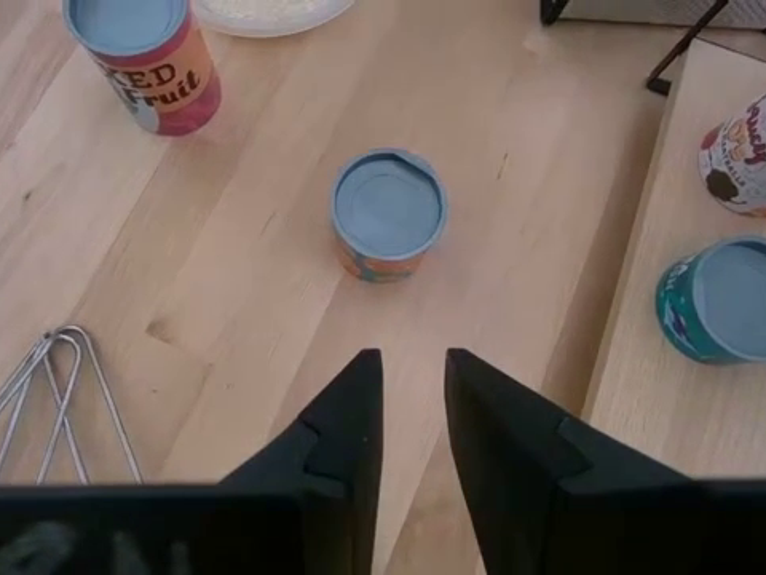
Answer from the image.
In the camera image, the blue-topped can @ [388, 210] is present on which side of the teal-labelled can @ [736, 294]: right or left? left
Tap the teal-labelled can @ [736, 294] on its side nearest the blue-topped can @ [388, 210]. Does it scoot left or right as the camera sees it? right
